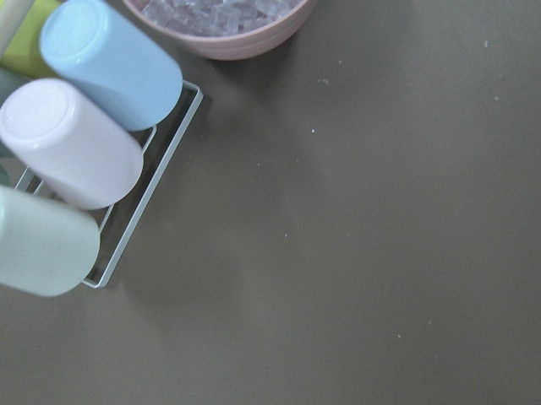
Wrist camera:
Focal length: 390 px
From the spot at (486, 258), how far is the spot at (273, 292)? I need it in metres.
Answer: 0.199 metres.
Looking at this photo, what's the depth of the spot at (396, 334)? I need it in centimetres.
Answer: 35.6 centimetres.
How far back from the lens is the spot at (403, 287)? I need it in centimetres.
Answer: 36.3 centimetres.
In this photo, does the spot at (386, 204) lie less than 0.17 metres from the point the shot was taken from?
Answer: No.
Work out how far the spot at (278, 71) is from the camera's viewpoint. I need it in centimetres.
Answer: 41.4 centimetres.
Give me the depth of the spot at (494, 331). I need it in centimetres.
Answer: 34.8 centimetres.
